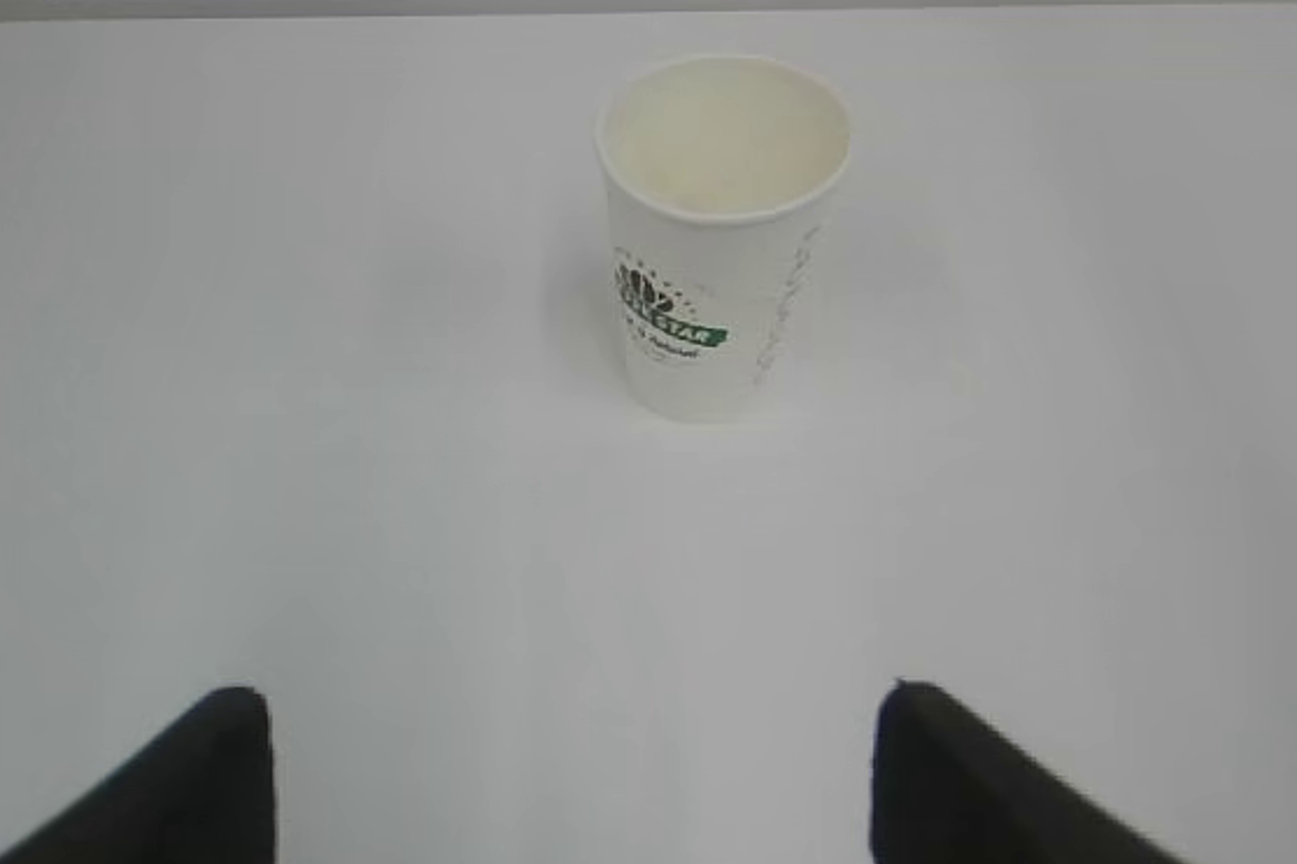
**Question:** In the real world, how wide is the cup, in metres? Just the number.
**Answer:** 0.066

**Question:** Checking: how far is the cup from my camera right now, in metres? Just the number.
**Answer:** 0.424

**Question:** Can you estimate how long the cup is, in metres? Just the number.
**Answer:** 0.132

